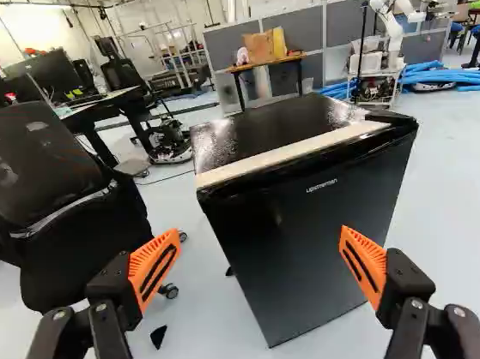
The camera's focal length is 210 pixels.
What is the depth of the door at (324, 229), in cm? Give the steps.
Actual span ≈ 45.0 cm
Edge pixels: (233, 270), (397, 197)
Span in the image = √((397 - 233)² + (270 - 197)²) = 180 px
Depth = focal length · actual span / span in the image = 210 · 45.0 / 180 = 52.5 cm
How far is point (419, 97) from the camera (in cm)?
263.1
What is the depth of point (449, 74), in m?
2.589
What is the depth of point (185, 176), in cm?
209.5
